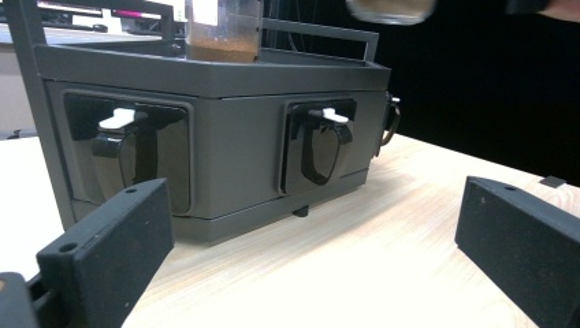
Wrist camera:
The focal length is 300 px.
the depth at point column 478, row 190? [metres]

0.087 metres

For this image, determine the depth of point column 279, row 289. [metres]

0.195 metres

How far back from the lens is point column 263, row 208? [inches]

9.8 inches

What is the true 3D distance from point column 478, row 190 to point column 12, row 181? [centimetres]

38.2 centimetres

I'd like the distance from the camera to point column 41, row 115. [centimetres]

19.0 centimetres

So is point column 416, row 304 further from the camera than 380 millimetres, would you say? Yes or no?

no

